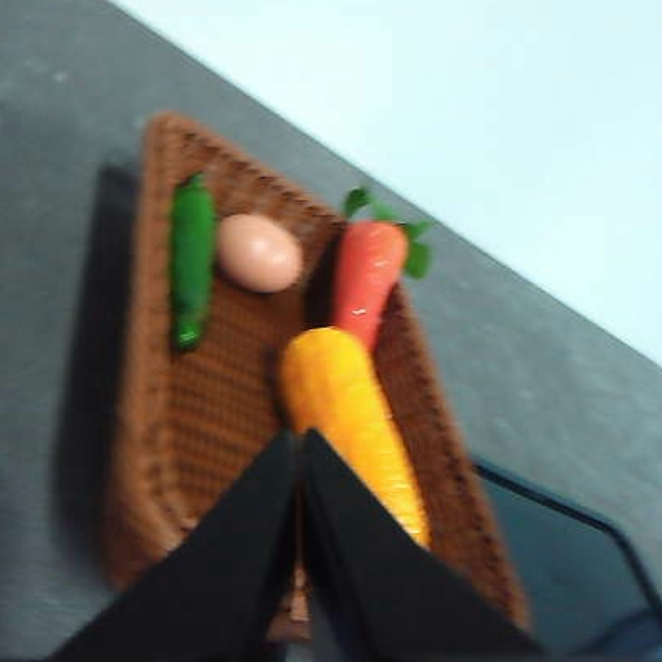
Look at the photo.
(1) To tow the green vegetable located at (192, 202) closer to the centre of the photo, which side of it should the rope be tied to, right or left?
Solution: right
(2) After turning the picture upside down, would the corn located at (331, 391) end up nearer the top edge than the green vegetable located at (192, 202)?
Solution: yes
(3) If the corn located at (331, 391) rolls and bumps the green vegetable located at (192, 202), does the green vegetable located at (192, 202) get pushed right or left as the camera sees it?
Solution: left
